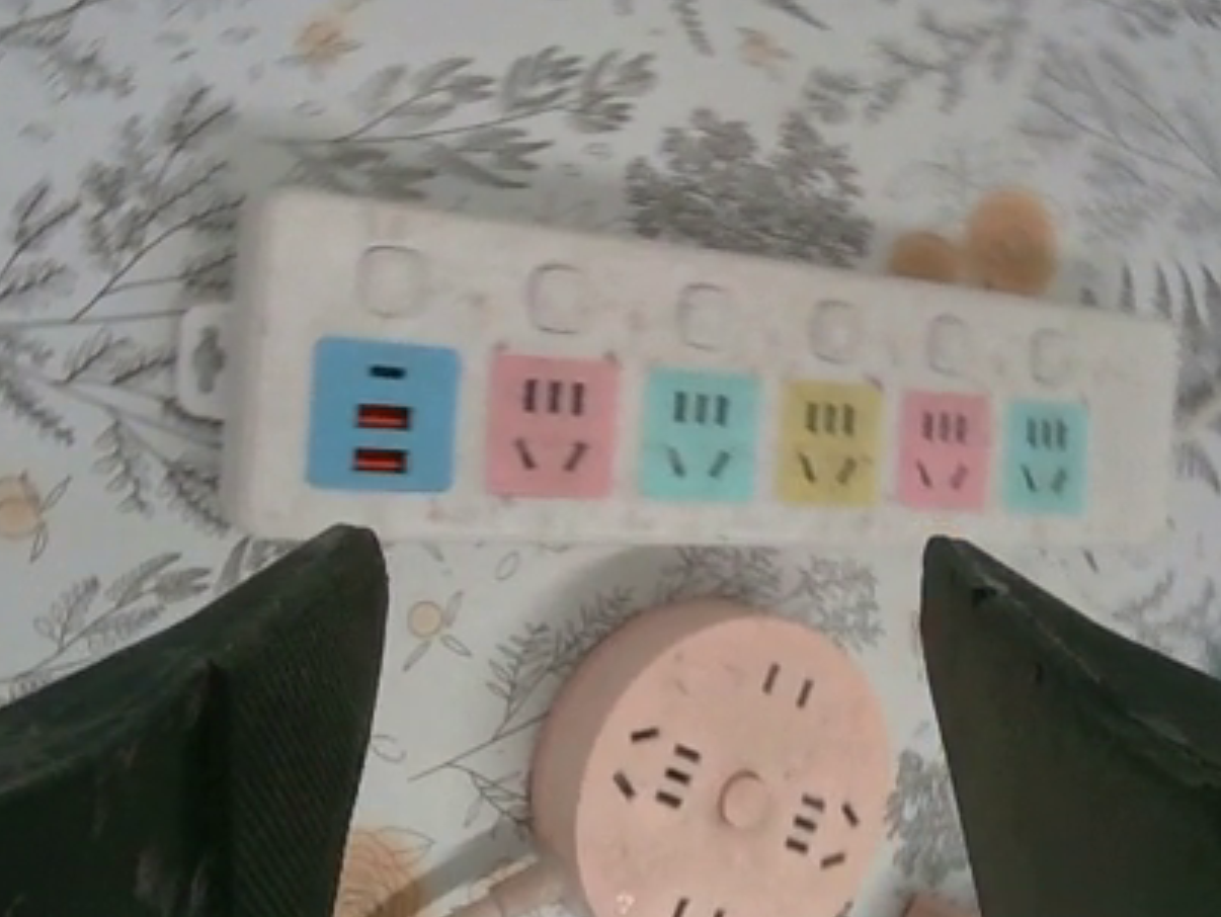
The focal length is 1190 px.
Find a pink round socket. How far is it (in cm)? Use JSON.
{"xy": [715, 775], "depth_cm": 31.8}
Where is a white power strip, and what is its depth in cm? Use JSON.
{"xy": [438, 374], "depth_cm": 27.8}
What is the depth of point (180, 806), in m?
0.09
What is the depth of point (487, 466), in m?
0.28
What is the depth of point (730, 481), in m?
0.32
